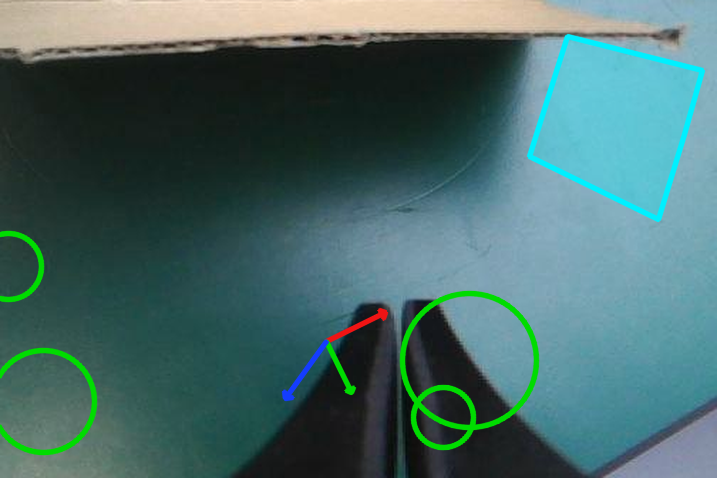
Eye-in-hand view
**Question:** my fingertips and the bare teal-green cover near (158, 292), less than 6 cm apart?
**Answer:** no

